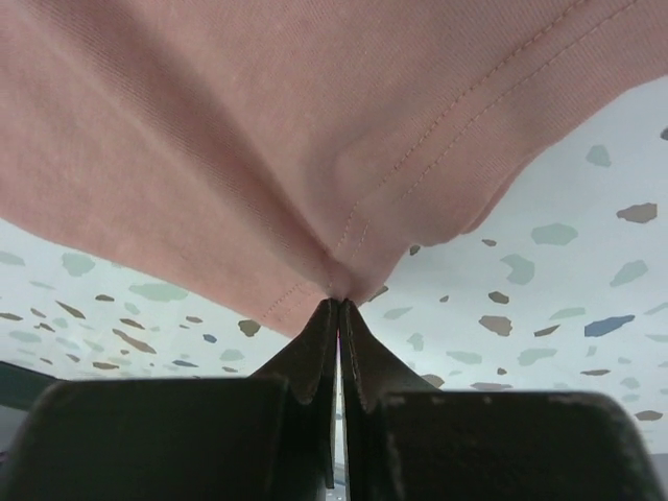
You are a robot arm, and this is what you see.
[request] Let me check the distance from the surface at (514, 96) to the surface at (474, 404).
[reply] It comes to 87 millimetres.
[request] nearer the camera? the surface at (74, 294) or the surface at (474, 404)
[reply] The surface at (474, 404) sits closer.
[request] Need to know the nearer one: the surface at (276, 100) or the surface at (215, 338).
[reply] The surface at (276, 100) is closest.
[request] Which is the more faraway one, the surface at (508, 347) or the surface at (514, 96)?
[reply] The surface at (508, 347) is deeper.
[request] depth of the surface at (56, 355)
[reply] 273 millimetres, roughly.
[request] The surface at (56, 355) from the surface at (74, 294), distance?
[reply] About 105 millimetres.
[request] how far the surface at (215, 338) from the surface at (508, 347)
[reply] 152 millimetres
